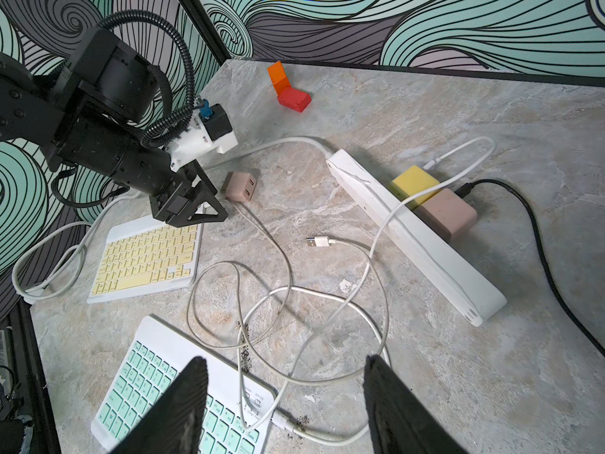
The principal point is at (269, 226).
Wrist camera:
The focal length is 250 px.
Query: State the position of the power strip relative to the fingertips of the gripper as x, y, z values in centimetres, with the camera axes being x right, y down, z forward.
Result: (15.2, 0.1, 10.8)
